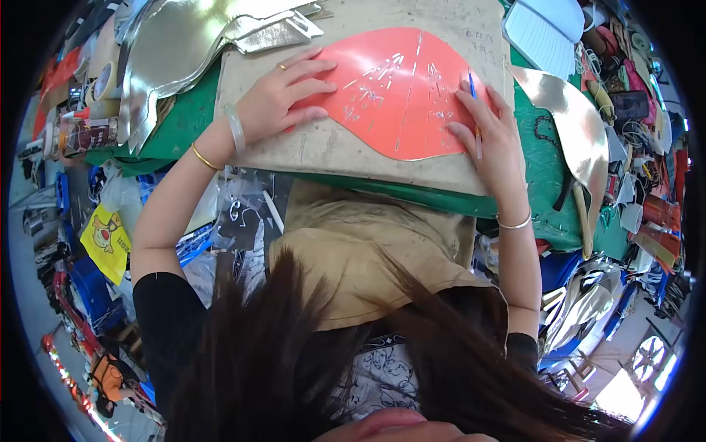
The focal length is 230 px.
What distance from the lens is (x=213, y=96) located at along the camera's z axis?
0.831 feet

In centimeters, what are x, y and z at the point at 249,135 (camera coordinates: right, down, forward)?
(-11.8, -9.8, 22.2)

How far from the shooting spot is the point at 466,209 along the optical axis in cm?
31.5

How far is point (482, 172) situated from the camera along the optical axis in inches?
9.63

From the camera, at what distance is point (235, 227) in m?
1.038

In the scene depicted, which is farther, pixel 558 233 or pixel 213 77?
pixel 558 233

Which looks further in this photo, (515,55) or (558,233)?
(558,233)

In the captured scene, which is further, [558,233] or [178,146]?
[558,233]

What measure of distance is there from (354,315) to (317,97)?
238mm

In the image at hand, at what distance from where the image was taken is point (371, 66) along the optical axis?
228mm

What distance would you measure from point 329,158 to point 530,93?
34.7cm

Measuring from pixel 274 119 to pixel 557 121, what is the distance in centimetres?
44.8

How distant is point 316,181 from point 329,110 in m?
0.159

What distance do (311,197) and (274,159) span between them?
0.479ft

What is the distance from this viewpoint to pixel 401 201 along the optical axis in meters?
0.365

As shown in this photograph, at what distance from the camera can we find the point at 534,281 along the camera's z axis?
0.808 ft

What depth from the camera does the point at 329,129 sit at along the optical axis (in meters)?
0.257

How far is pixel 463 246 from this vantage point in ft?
1.294

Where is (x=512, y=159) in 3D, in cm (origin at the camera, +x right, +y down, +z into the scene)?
(18.7, -7.5, 21.2)

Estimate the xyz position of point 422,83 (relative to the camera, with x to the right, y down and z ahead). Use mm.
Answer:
(84, -172, 232)

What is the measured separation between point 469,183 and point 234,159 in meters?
0.320
